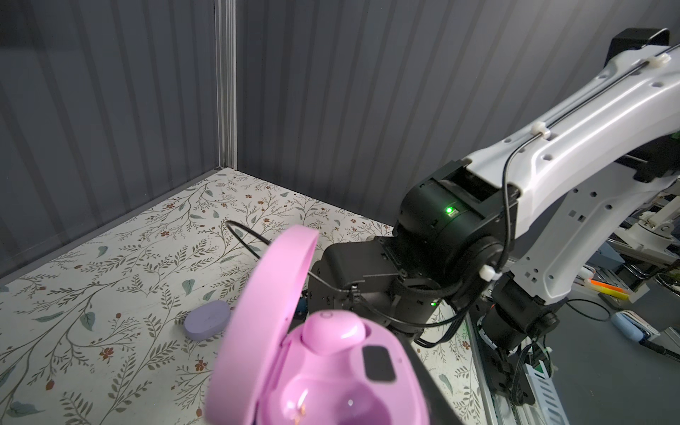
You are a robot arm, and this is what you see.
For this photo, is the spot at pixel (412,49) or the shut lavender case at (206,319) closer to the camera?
The shut lavender case at (206,319).
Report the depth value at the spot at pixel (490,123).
22.3in.
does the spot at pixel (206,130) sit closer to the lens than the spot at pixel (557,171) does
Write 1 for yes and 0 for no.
0
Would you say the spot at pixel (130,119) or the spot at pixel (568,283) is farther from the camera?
The spot at pixel (130,119).
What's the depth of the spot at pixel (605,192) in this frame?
10.2in.
